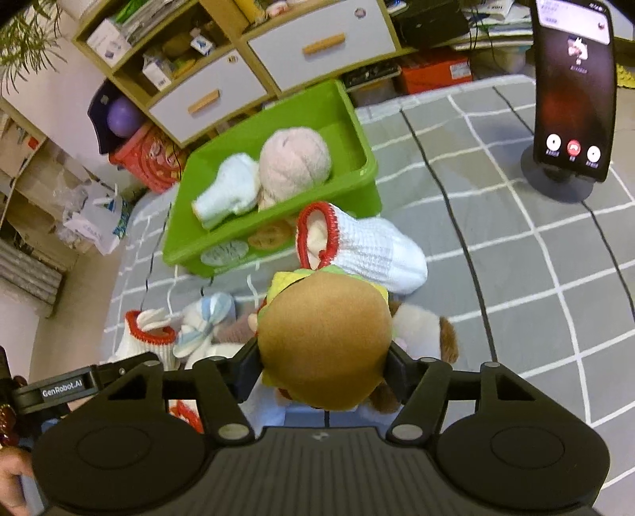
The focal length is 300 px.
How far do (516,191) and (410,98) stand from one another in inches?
8.34

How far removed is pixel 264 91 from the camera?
74.5cm

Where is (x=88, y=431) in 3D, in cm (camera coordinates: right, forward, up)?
(-5.1, 4.3, -3.5)

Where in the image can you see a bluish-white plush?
(206,322)

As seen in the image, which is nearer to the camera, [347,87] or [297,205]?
[297,205]

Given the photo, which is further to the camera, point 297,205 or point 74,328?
point 74,328

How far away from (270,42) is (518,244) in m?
0.78

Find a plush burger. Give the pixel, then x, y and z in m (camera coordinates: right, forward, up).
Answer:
[322,341], at (0.001, 0.110, -0.025)

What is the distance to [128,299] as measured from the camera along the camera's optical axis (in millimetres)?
405

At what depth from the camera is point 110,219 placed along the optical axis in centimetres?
118.3

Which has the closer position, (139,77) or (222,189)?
(222,189)

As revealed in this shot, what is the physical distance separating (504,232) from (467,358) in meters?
0.11

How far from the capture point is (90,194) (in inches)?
42.54

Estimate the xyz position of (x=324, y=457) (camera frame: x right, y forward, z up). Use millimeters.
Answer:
(1, 49, -35)

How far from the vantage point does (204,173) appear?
0.42 metres

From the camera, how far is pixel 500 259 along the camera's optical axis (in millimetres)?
214

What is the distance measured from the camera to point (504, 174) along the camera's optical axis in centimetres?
24.1

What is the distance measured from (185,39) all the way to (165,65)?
4.50 inches

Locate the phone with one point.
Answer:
(571,91)

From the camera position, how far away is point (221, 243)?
276mm
